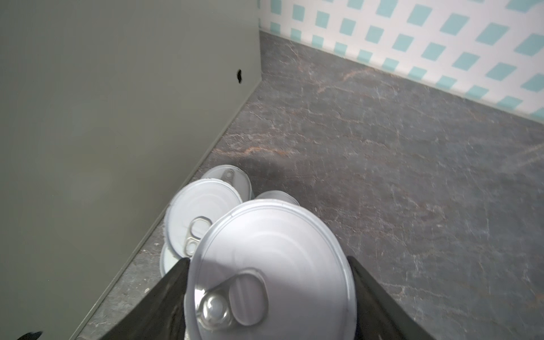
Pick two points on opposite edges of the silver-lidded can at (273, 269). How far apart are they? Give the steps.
Real span ≈ 7.2 cm
Endpoints: (189, 269), (350, 269)
Span in the image = 350 - 189 = 161 px
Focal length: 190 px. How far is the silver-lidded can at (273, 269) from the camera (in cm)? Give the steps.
Distance from the camera = focal length × real span / span in the image = 190 × 7.2 / 161 = 8.5 cm
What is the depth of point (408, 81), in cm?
40.7
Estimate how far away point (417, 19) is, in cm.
36.3
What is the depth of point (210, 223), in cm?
17.4
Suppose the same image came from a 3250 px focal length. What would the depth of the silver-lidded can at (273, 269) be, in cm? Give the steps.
Distance from the camera = focal length × real span / span in the image = 3250 × 7.2 / 161 = 145.3 cm
